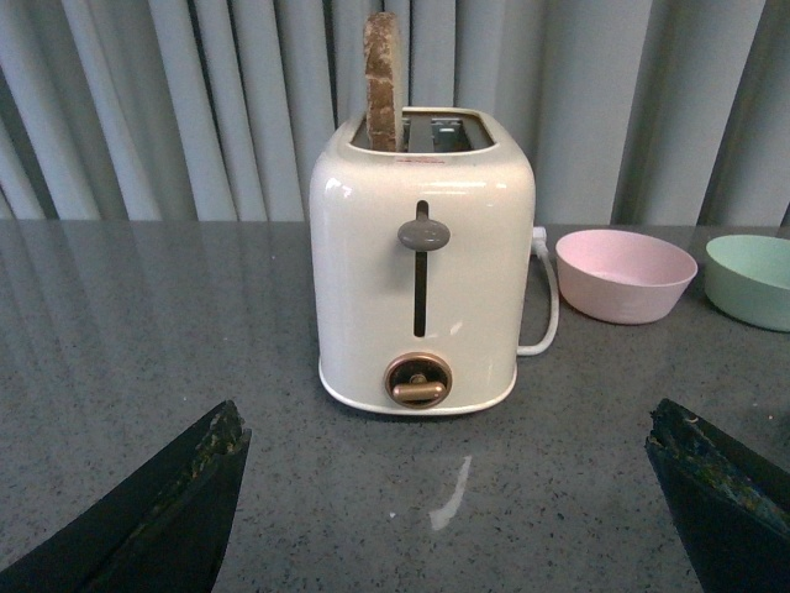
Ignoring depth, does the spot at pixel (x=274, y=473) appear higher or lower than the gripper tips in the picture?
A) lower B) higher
A

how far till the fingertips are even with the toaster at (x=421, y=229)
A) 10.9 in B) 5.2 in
B

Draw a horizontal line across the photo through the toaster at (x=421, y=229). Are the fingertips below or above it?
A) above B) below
B

